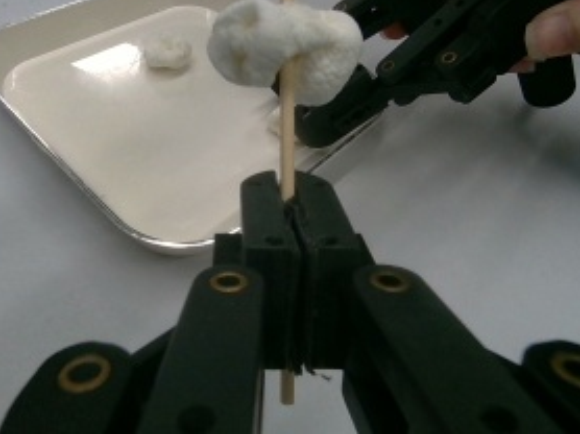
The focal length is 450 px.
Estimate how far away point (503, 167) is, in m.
0.224
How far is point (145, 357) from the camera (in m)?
0.064
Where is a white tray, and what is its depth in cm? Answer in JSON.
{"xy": [157, 136], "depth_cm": 19.9}
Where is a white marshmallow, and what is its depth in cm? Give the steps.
Location: (165, 49)
Opposite edges: (142, 53), (190, 53)
Size in the image = 190 - 142 = 48 px
Physical size: about 2.3 cm
Depth = focal length * physical size / size in the image = 450 * 2.3 / 48 = 21.6 cm
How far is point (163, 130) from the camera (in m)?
0.202
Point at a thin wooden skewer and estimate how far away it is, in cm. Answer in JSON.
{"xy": [286, 74], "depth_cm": 10.3}
